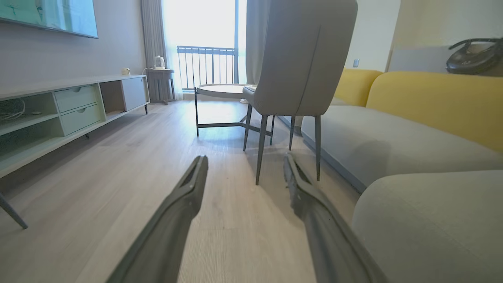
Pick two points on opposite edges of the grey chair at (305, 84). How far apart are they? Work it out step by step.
True size: about 39.3 cm
Opposite edges: (261, 74), (334, 91)
Apparent size = sqrt((334 - 261)^2 + (91 - 74)^2) = 75 px
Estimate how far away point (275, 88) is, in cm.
94.5
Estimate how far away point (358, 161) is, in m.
1.009
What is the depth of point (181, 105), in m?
3.115
